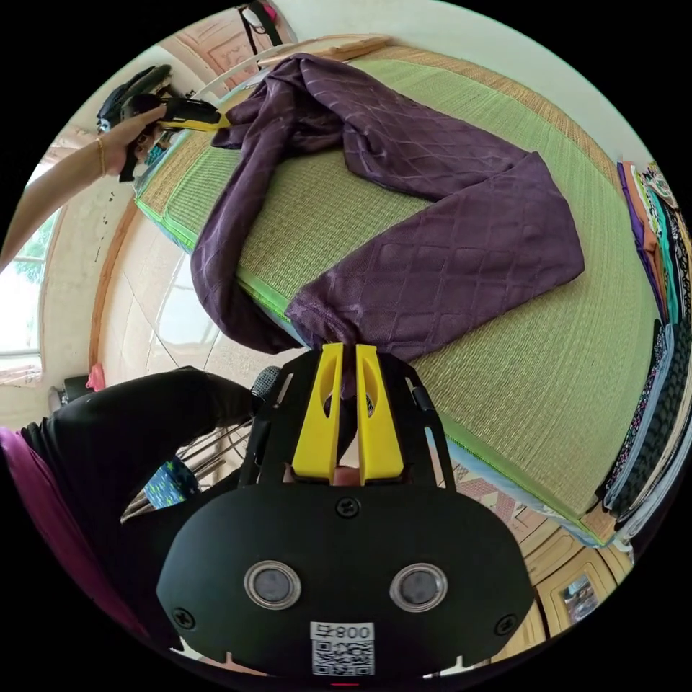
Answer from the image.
viewer distance to the spot at (381, 272) (cm) ... 18.6
viewer distance to the spot at (437, 319) (cm) ... 18.0
viewer distance to the spot at (195, 324) (cm) ... 103.4
viewer distance to the spot at (210, 269) (cm) ... 20.2
viewer distance to the spot at (297, 262) (cm) ... 21.4
viewer distance to the spot at (463, 217) (cm) ... 16.6
dist the spot at (210, 269) to the spot at (337, 252) (cm) ... 15.7
